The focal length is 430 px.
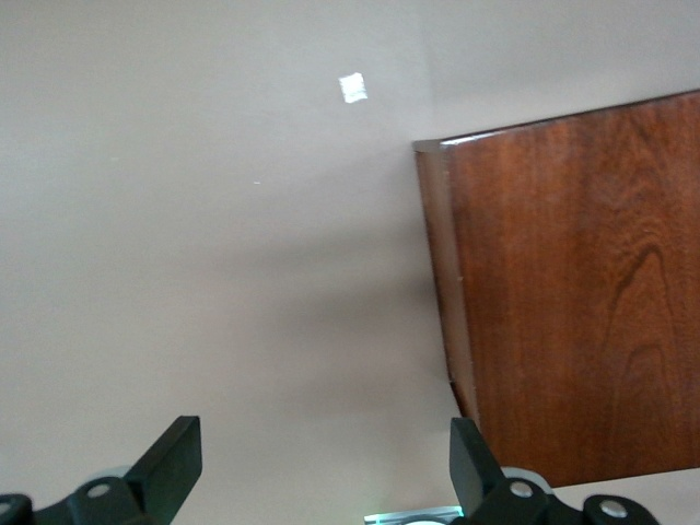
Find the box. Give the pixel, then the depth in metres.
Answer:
(568, 295), 0.353 metres

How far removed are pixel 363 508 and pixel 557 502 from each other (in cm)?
65.2

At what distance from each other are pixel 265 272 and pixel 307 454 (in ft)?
0.959

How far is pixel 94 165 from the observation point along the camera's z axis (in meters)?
0.534

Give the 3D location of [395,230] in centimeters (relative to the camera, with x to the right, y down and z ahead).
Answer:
(5.4, -4.8, 54.9)

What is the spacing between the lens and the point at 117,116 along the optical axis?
517 millimetres

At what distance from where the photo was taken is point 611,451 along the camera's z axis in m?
0.395

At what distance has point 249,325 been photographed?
58.8cm

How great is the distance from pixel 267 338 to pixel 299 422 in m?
0.142

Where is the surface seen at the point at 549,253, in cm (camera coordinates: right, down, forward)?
(15.9, -1.1, 34.3)

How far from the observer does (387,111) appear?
0.510 metres

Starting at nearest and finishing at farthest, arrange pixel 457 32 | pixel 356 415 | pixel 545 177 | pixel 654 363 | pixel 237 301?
pixel 545 177
pixel 654 363
pixel 457 32
pixel 237 301
pixel 356 415

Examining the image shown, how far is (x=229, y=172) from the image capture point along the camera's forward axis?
0.533 meters

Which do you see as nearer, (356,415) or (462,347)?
(462,347)

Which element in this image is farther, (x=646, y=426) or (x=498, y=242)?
(x=646, y=426)

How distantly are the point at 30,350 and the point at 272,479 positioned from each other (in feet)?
1.330

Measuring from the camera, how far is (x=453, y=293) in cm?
40.5

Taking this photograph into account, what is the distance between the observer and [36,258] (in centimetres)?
56.9
